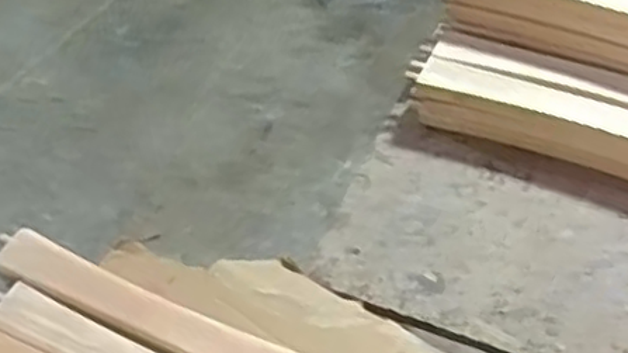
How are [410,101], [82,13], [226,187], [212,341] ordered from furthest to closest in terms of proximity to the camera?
1. [82,13]
2. [226,187]
3. [410,101]
4. [212,341]

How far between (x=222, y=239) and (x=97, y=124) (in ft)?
1.471

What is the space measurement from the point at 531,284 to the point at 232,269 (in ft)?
1.109

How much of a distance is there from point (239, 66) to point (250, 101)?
13.0 cm

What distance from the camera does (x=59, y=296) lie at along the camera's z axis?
0.781 m

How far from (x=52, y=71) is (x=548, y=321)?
149.8 centimetres

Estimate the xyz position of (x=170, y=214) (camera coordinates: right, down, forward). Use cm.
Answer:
(-31.2, 8.5, 184.9)

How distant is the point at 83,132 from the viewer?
2053 millimetres

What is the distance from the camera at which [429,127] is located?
1070 millimetres

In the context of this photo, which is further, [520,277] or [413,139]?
[413,139]

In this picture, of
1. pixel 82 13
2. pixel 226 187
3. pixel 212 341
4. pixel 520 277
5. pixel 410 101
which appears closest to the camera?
pixel 212 341

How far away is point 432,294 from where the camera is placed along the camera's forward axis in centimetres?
93.0

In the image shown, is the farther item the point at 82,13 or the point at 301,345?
the point at 82,13

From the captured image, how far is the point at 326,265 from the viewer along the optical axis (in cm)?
98.4

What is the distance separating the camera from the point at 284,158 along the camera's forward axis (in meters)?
1.929

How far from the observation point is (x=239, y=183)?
191.5 centimetres

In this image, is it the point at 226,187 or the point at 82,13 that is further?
the point at 82,13

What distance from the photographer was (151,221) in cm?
184.4

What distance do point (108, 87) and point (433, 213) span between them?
3.997 ft

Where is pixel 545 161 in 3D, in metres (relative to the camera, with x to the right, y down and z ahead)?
(0.289, -0.020, 1.015)

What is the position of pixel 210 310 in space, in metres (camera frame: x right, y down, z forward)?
(-0.100, 0.129, 0.804)

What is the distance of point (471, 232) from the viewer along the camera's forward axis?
97.7 cm

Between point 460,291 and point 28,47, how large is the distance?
1.543 metres
